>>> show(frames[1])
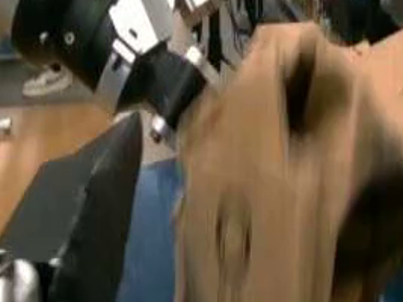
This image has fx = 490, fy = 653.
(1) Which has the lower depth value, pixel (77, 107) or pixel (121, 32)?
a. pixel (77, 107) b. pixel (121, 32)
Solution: b
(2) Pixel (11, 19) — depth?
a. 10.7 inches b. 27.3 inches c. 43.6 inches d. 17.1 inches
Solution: a
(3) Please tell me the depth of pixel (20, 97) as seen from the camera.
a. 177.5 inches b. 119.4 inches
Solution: b
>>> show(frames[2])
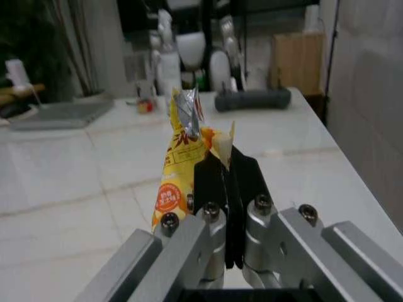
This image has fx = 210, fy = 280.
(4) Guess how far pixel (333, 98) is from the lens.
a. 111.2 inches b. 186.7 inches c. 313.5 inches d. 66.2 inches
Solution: d
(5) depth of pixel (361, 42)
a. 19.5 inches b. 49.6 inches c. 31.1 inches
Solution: b
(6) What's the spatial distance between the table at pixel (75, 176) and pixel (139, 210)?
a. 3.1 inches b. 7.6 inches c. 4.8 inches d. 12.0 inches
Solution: b
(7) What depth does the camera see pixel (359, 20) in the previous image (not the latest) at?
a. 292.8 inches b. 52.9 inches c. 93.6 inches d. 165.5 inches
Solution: c
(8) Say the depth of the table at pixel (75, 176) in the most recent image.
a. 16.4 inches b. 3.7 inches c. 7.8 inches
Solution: a
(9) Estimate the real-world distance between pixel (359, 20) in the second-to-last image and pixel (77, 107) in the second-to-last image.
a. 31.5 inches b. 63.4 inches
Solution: b
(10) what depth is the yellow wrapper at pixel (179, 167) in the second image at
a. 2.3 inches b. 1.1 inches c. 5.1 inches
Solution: c
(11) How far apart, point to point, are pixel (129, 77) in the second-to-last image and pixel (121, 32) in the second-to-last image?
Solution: 0.7 inches.
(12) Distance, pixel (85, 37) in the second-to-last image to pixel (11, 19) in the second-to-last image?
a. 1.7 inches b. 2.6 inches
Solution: a
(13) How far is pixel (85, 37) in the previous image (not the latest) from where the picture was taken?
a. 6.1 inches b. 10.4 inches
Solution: b
